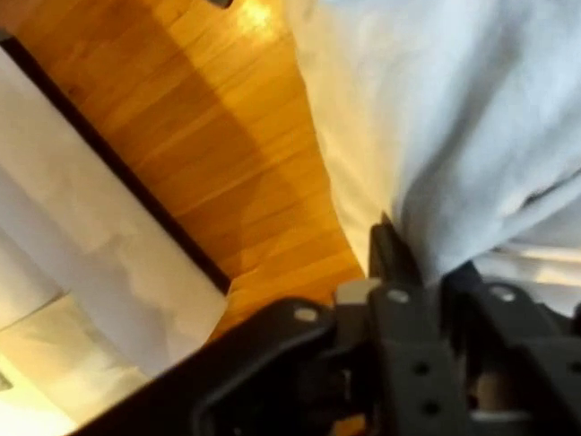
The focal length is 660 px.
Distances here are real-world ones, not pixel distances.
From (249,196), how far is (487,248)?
6.011 feet

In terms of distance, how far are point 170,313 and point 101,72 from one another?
2.456 feet

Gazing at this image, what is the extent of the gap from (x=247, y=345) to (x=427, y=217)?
54 mm

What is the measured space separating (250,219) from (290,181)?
228 millimetres

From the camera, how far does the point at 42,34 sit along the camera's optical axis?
72.66 inches

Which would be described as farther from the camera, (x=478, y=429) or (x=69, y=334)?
(x=69, y=334)

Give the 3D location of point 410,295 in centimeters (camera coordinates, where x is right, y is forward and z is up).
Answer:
(2.4, 13.2, -1.5)

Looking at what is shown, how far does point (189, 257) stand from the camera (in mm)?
2214

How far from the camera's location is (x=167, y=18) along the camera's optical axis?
1.656 metres

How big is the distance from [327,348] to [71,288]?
69.54 inches

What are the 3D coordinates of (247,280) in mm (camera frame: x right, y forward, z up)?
(-143, 2219, -208)

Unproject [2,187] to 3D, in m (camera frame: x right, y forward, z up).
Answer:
(-0.754, 1.725, 0.080)

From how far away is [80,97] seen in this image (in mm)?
1960

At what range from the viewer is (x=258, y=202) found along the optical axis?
196.9cm

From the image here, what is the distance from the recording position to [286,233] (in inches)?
79.01

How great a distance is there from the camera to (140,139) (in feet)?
6.487

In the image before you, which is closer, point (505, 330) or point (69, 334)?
point (505, 330)

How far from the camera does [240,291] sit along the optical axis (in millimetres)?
2272

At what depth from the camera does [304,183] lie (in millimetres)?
1857

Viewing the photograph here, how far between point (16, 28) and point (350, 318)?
1.993 m

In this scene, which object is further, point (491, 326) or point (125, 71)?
point (125, 71)
